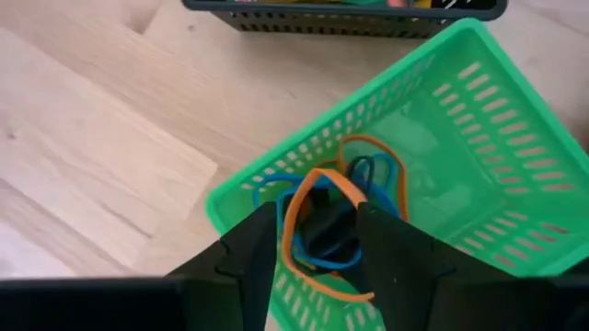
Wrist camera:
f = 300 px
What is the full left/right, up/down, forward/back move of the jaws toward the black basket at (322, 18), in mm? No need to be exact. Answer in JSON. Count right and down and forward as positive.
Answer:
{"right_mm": 5, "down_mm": -72, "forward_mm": 81}
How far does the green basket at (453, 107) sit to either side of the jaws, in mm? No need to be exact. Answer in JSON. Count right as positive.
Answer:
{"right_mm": 83}
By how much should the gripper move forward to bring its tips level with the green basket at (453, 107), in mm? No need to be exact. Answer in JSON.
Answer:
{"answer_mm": 79}
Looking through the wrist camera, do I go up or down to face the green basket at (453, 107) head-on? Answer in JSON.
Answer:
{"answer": "up"}
